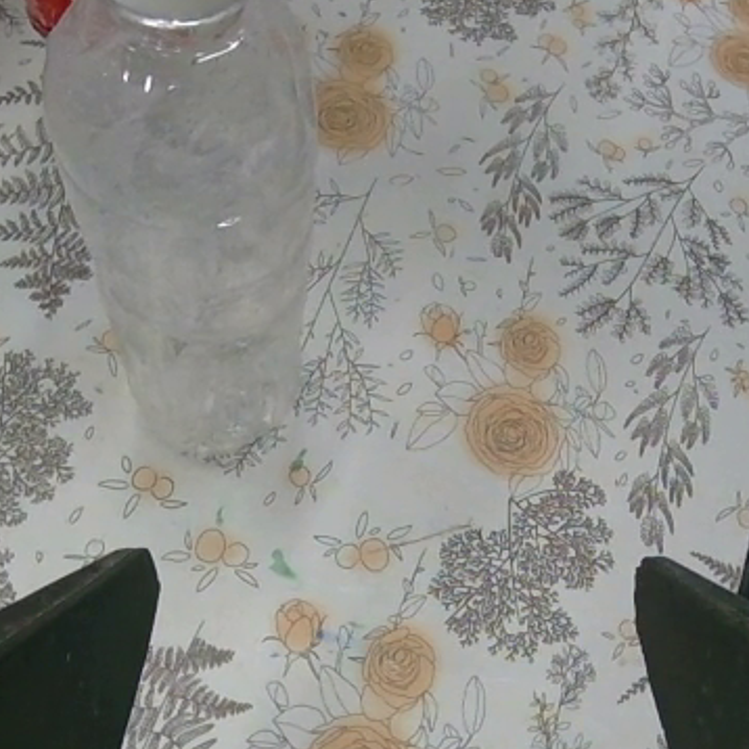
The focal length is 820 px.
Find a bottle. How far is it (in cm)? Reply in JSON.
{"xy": [176, 63], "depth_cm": 15.6}
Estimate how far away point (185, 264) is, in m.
0.20
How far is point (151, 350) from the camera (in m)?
0.24
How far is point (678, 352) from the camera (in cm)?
36.2
